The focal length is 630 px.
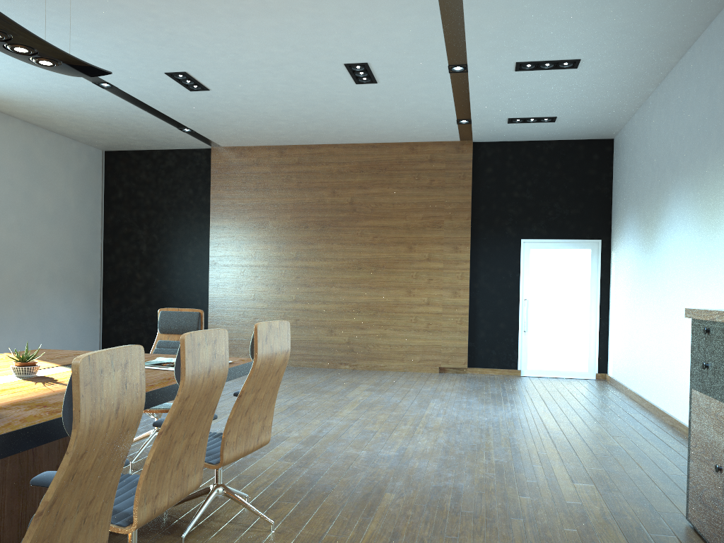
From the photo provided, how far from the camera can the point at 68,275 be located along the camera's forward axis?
10417 millimetres

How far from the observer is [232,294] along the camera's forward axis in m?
10.7

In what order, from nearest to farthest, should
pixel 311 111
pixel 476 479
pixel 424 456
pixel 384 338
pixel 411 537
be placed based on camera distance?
1. pixel 411 537
2. pixel 476 479
3. pixel 424 456
4. pixel 311 111
5. pixel 384 338

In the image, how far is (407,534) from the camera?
3334mm

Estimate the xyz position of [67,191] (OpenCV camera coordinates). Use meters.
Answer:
(-4.86, -1.79, 10.33)

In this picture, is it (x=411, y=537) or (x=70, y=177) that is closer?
(x=411, y=537)

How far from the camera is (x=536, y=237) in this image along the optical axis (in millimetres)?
9842

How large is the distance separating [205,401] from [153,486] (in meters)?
0.38

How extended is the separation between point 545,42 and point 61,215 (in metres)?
7.94

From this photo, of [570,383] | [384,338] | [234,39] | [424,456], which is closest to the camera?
[424,456]

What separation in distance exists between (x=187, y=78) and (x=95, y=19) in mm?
1631

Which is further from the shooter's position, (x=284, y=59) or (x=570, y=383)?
(x=570, y=383)

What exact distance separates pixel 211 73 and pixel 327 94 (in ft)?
4.74

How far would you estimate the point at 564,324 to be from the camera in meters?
9.80

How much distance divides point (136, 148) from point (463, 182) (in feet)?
18.7

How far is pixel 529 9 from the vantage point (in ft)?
17.4

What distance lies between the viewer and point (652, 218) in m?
7.27

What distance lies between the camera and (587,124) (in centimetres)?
883

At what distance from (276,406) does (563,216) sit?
5.57 meters

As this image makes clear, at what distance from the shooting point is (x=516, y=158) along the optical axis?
9888mm

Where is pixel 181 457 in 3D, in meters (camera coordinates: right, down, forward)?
(-0.74, 0.64, 2.56)

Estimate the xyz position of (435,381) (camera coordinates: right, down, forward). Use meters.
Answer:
(1.08, 1.18, 9.13)

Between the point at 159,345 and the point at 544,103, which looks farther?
the point at 544,103
